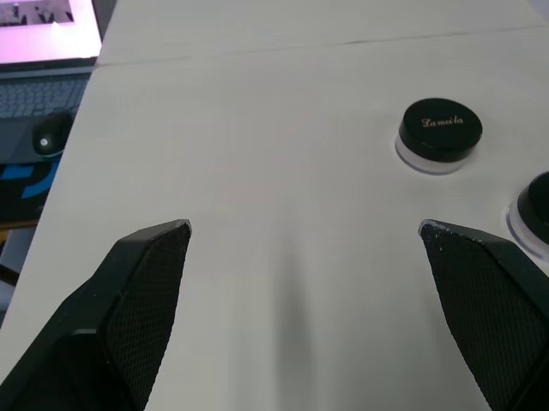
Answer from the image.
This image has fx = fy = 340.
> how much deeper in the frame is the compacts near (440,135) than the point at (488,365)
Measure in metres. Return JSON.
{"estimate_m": 0.155}
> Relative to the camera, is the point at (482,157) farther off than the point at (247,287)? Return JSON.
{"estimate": true}
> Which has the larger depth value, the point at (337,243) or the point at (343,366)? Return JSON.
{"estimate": "point at (337,243)"}
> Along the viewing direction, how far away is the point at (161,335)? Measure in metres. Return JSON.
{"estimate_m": 0.077}
